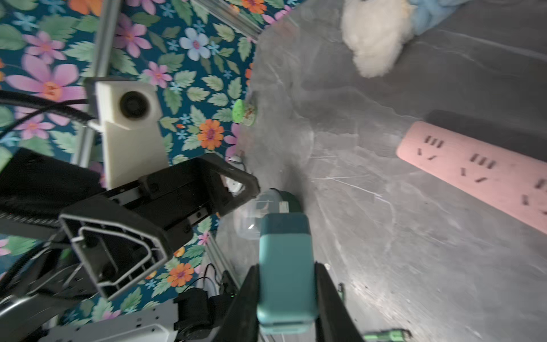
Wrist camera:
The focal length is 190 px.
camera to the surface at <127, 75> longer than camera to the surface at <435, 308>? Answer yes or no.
yes

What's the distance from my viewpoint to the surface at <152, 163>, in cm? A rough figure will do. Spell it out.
seventeen centimetres

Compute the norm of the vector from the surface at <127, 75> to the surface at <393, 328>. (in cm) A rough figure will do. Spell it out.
seventy-seven centimetres

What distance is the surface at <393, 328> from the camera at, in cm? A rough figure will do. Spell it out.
twenty-three centimetres

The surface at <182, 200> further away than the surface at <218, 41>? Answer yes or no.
no

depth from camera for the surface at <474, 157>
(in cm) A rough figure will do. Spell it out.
eighteen centimetres

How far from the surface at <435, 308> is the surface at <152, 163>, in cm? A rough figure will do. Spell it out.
thirty-one centimetres

